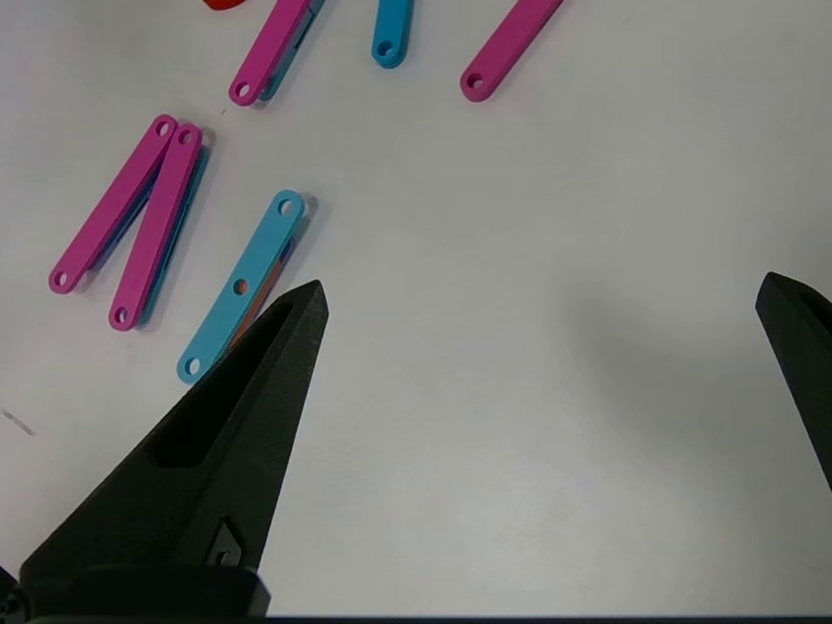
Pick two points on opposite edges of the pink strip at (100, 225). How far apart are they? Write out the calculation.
Real size ≈ 12.9 cm
Endpoints: (56, 292), (174, 118)
Apparent size = √((174 - 56)² + (292 - 118)²) = 210 px
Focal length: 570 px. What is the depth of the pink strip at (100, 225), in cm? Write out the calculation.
Distance from the camera = focal length · real size / apparent size = 570 · 12.9 / 210 = 35.0 cm
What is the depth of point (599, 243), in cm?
27.0
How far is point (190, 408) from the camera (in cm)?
8.6
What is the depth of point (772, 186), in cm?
25.4
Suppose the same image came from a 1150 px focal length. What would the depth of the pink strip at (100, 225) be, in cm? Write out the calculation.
Distance from the camera = focal length · real size / apparent size = 1150 · 12.9 / 210 = 70.6 cm
